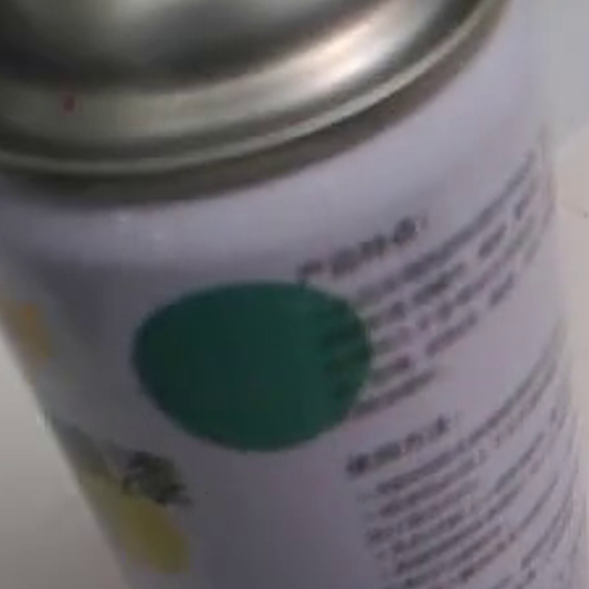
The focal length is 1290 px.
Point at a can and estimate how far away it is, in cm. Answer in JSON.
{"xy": [219, 90], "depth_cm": 10.1}
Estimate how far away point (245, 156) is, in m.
0.100
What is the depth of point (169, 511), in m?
0.128
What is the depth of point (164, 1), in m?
0.102
